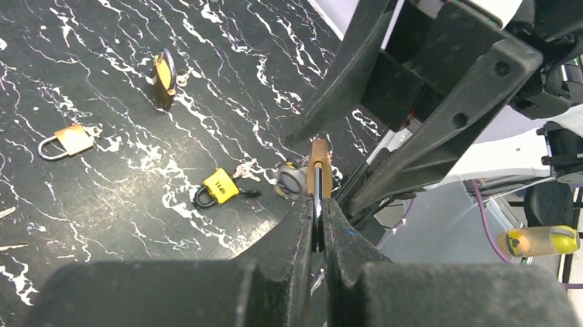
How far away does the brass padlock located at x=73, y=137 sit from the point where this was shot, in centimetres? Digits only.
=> 44.8
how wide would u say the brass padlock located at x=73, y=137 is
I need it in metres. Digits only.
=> 0.035
